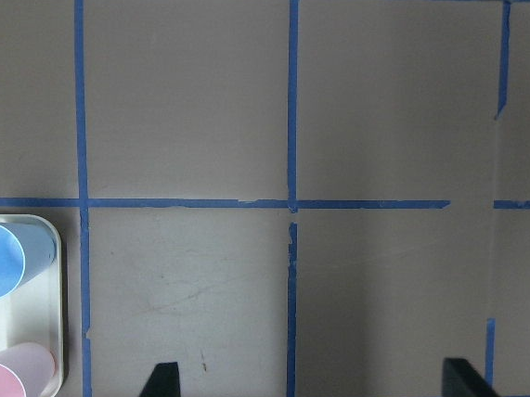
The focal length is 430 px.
1. How distant is the cup at (x=9, y=250) from the gripper fingertips, in centimetres?
44.8 cm.
